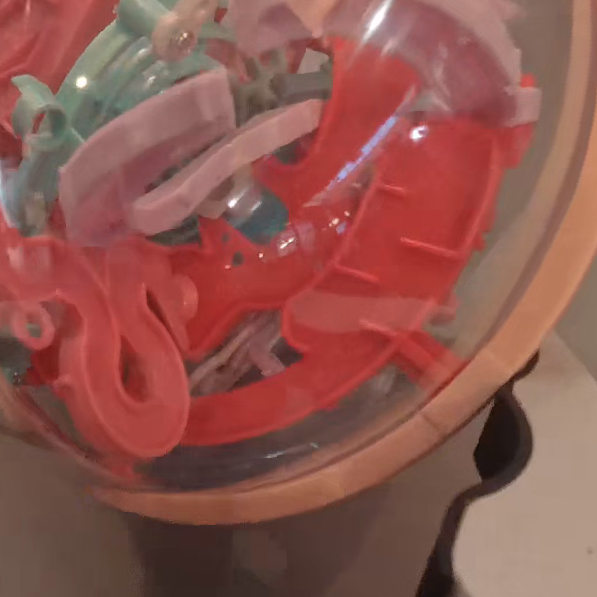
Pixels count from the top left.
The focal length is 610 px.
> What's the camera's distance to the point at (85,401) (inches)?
3.3 in
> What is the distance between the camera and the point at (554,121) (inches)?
3.8 in
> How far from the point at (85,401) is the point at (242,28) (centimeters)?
5.6 cm
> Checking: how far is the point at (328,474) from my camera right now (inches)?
4.0 in
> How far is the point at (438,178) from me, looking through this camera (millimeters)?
94 mm
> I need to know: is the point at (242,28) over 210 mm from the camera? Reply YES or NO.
NO
